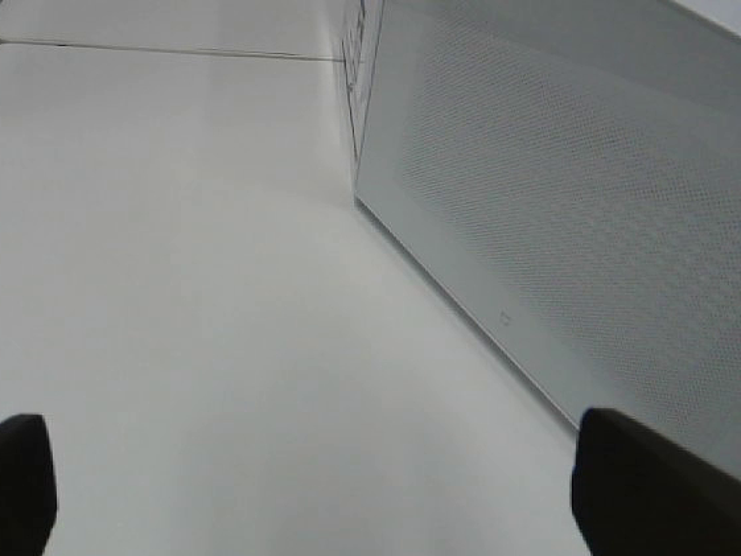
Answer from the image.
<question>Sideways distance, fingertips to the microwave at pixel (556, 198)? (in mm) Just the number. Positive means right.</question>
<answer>122</answer>
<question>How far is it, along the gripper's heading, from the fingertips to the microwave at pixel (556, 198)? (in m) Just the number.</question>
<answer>0.215</answer>
